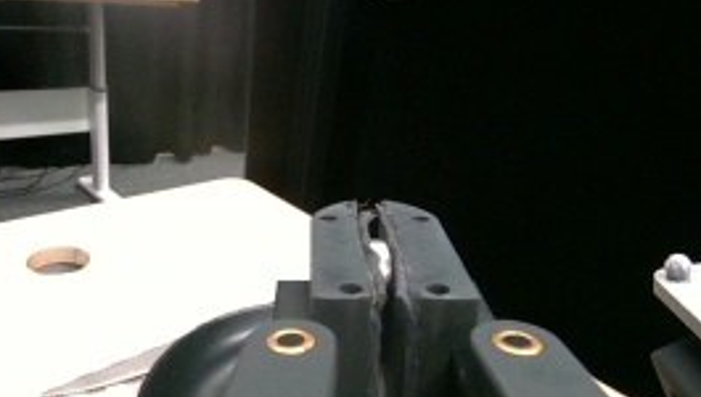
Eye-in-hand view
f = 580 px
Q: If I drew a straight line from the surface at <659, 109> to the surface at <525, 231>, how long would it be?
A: 366 millimeters.
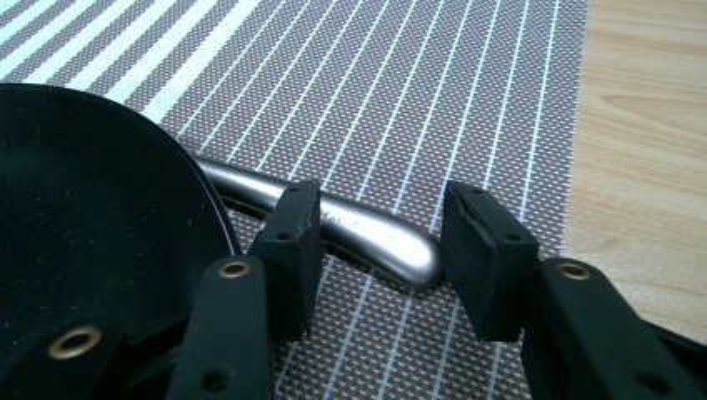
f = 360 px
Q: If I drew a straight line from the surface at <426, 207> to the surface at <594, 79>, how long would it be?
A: 91 millimeters.
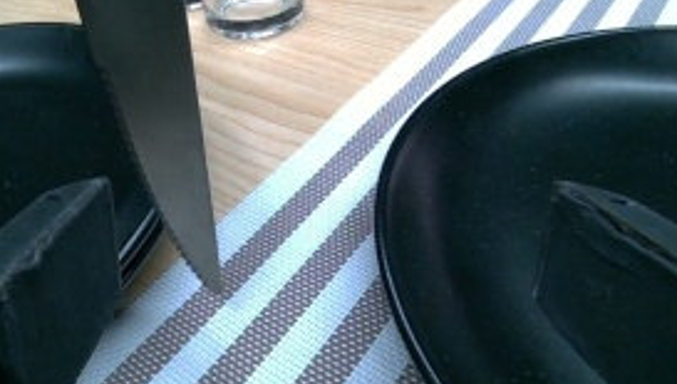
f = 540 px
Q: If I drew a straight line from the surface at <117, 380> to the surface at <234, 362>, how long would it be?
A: 34 millimeters.
